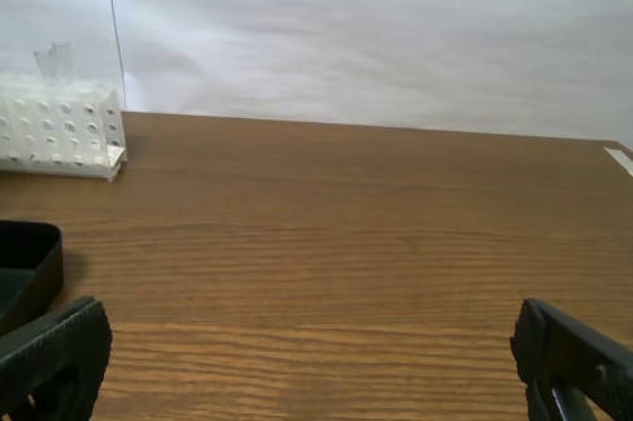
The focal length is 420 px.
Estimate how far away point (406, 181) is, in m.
0.518
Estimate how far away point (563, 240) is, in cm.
44.4
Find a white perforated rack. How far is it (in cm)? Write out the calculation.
Location: (8, 123)
Endpoints: (15, 169), (21, 78)
Apparent size = sqrt((21 - 15)**2 + (169 - 78)**2) = 91 px
Real size ~ 9.5 cm
Depth = focal length * real size / apparent size = 420 * 9.5 / 91 = 43.8 cm
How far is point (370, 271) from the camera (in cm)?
37.4
